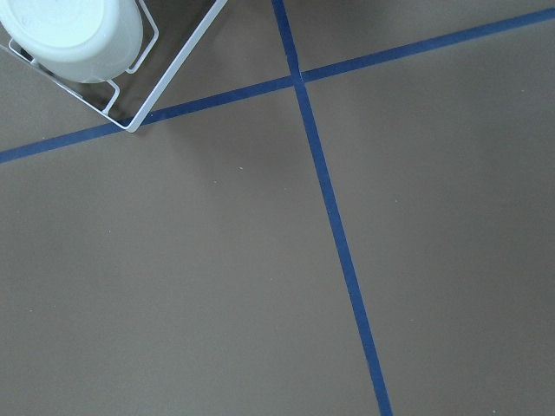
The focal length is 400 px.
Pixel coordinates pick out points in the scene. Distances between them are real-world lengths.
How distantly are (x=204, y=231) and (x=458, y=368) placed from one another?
247mm

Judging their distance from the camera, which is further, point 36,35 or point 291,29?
point 291,29

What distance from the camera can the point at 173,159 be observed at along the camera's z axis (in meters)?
0.352

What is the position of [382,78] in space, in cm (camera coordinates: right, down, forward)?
(9.1, -11.5, 35.1)

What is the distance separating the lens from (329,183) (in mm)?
350

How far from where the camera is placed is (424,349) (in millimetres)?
345

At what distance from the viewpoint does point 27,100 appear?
35.6cm

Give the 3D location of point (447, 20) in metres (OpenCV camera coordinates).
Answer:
(0.148, -0.166, 0.352)

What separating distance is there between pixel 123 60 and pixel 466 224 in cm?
29.6

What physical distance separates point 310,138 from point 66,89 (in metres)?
0.212

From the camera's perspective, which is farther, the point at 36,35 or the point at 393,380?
the point at 393,380

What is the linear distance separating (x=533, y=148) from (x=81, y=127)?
394 millimetres

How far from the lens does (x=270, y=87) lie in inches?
13.87

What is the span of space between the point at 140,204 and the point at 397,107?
23.9cm

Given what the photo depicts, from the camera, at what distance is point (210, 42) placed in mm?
355

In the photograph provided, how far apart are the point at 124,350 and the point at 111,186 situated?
143 mm

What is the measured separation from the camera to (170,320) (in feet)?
1.144

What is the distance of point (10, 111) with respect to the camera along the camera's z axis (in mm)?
356

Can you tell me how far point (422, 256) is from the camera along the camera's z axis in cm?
34.7

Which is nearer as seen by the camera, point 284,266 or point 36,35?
point 36,35

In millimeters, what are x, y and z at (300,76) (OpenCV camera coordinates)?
(20, -117, 352)
